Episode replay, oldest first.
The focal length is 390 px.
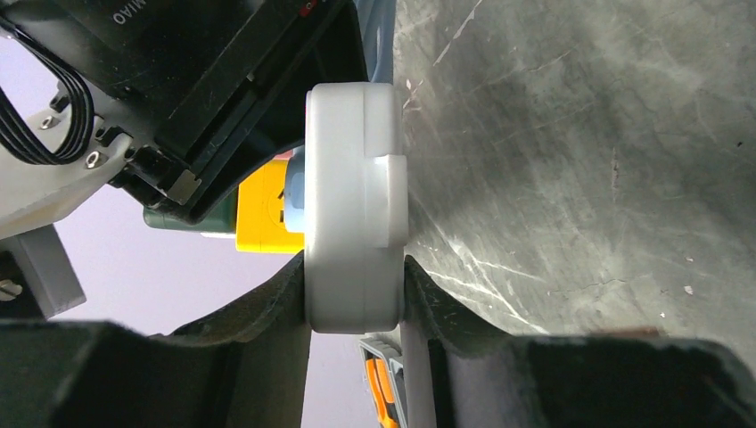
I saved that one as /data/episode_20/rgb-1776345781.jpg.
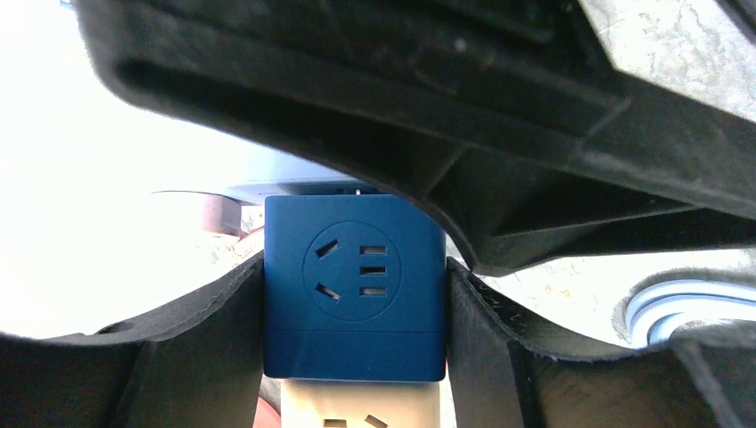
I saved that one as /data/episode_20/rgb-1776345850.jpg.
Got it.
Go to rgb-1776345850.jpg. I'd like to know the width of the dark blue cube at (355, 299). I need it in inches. 2.2 inches or so.
